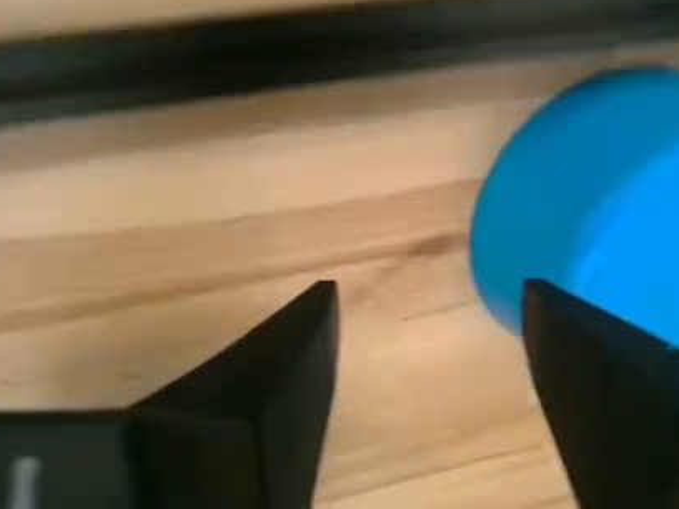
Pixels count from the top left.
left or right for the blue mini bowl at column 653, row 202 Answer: Right.
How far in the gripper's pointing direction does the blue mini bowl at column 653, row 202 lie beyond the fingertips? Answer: Roughly 4.4 centimetres.
